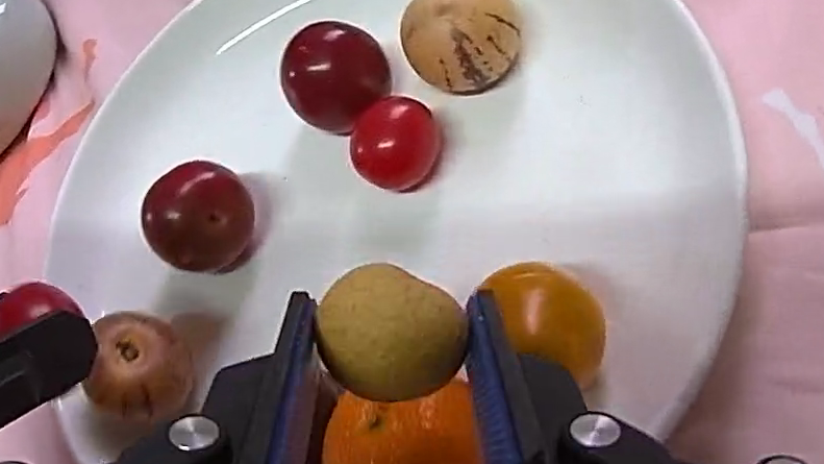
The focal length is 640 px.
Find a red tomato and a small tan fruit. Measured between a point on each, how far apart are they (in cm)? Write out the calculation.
Red tomato: at (395, 139), depth ≈ 20.5 cm
Small tan fruit: at (458, 30), depth ≈ 20.7 cm
Difference in the image plane ≈ 4.1 cm
Depth difference = 20.7 − 20.5 = 0.2 cm
Straight-line distance = √(difference in the image plane² + depth difference²) = √(4.1² + 0.2²) = 4.1 cm
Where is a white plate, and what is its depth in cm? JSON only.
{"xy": [603, 162], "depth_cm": 19.8}
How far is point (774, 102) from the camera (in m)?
0.18
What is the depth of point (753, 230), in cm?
17.0
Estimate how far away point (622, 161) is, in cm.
19.4
